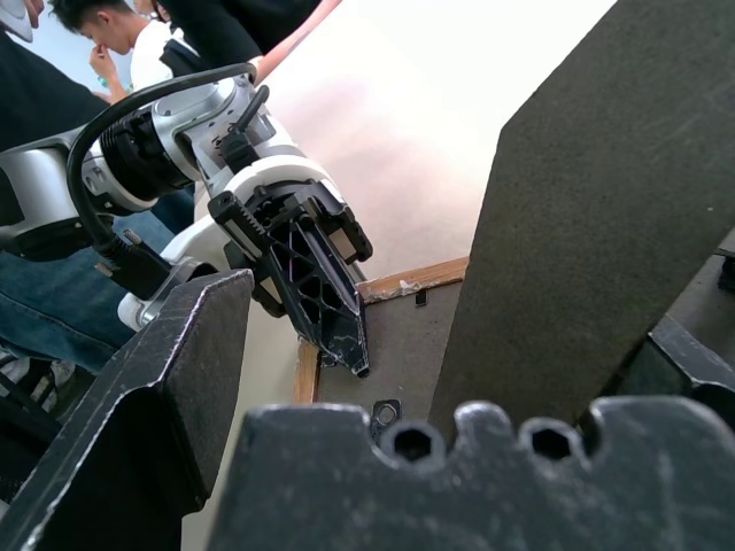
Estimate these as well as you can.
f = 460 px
Depth to the spot at 606,331, please. Answer: 72 mm
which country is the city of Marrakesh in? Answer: Morocco
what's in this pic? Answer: A wrist camera view past dark gripper jaws shows another robot arm with a black gripper by a wood-edged grey board, a big dark flat panel on the right, and people in the background.
distance from camera to the point at pixel 597,208? Answer: 72 mm
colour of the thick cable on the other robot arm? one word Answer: Black
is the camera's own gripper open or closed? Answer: It looks open, with its jaws apart.
